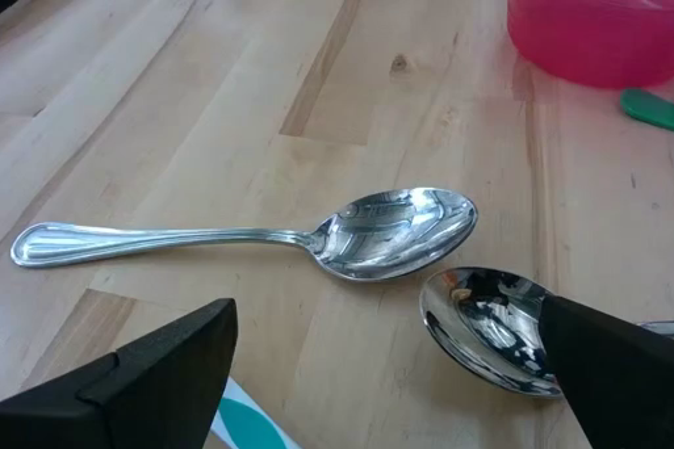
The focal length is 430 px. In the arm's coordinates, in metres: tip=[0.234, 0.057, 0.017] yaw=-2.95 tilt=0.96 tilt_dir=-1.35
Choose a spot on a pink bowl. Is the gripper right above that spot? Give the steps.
Pink bowl: pixel (607, 43)
Where the gripper would land: (386, 365)
Gap right in the image ≈ 0.110 m
Gap up in the image ≈ 0.140 m
Image right, in the arm's axes = (cos(yaw), sin(yaw)) = (cos(-2.95), sin(-2.95)) = (-0.982, -0.190)
Image up, in the arm's axes = (-sin(yaw), cos(yaw)) = (0.190, -0.982)
Move = gap right × image right + gap up × image up = 0.110 × (-0.982, -0.190) + 0.140 × (0.190, -0.982) = (-0.081, -0.158) m
New position = tip + move = (0.234, 0.057) + (-0.081, -0.158) = (0.153, -0.101) m
Distance to move = √((-0.081)² + (-0.158)²) = 0.178 m
Lined up (within 0.02 m)? 0.178 ≥ 0.02, so no
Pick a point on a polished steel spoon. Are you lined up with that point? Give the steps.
Polished steel spoon: pixel (401, 227)
Where the gripper would land: (386, 365)
Gap right in the image ≈ 0.007 m
Gap up in the image ≈ 0.043 m
Image right, in the arm's axes = (cos(yaw), sin(yaw)) = (cos(-2.95), sin(-2.95)) = (-0.982, -0.190)
Image up, in the arm's axes = (-sin(yaw), cos(yaw)) = (0.190, -0.982)
Move = gap right × image right + gap up × image up = 0.007 × (-0.982, -0.190) + 0.043 × (0.190, -0.982) = (0.001, -0.044) m
New position = tip + move = (0.234, 0.057) + (0.001, -0.044) = (0.235, 0.013) m
Distance to move = √(0.001² + (-0.044)²) = 0.044 m
Lined up (within 0.02 m)? 0.044 ≥ 0.02, so no
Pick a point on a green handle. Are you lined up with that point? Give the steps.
Green handle: pixel (645, 106)
Where the gripper would land: (386, 365)
Gap right in the image ≈ 0.133 m
Gap up in the image ≈ 0.124 m
Image right, in the arm's axes = (cos(yaw), sin(yaw)) = (cos(-2.95), sin(-2.95)) = (-0.982, -0.190)
Image up, in the arm's axes = (-sin(yaw), cos(yaw)) = (0.190, -0.982)
Move = gap right × image right + gap up × image up = 0.133 × (-0.982, -0.190) + 0.124 × (0.190, -0.982) = (-0.107, -0.147) m
New position = tip + move = (0.234, 0.057) + (-0.107, -0.147) = (0.127, -0.090) m
Distance to move = √((-0.107)² + (-0.147)²) = 0.182 m
Lined up (within 0.02 m)? 0.182 ≥ 0.02, so no
